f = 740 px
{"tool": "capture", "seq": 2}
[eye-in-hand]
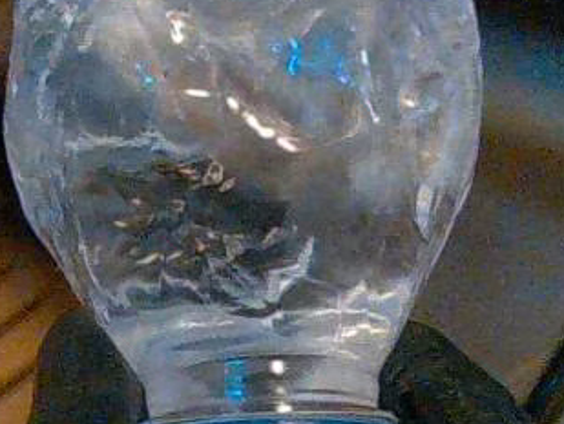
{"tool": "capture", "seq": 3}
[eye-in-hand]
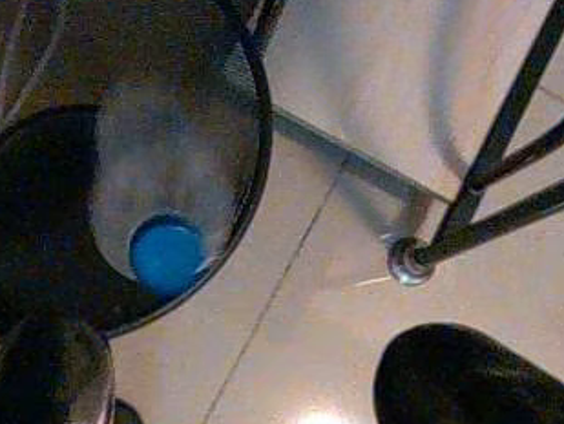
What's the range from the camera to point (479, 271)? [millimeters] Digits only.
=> 672
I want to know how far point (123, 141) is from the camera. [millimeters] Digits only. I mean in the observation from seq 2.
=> 81
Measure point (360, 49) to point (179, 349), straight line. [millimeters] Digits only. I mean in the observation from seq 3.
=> 288
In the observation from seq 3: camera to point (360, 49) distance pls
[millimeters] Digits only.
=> 625
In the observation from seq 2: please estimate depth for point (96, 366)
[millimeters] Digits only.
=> 78
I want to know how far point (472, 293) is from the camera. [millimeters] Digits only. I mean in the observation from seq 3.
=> 670
